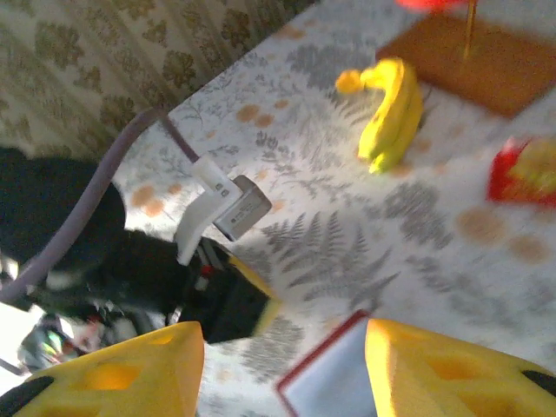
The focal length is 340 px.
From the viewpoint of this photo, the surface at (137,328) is 37 cm away.
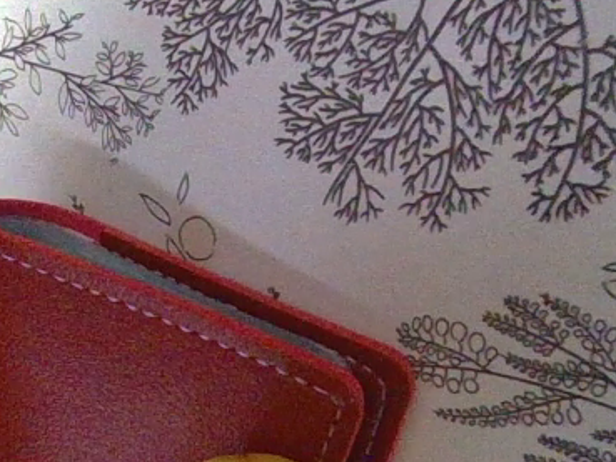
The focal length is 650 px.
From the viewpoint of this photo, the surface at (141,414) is 9 cm away.
